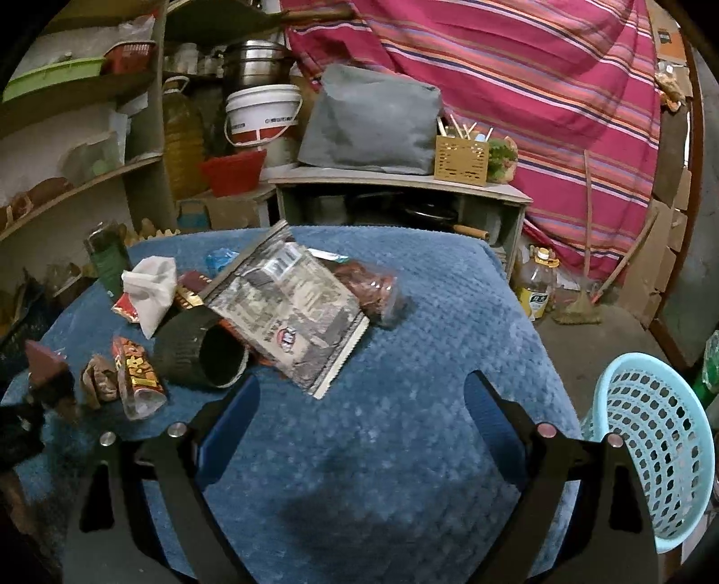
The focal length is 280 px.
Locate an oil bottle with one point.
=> 536,287
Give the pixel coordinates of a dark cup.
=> 202,354
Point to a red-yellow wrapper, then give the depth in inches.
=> 139,377, 6.9 inches
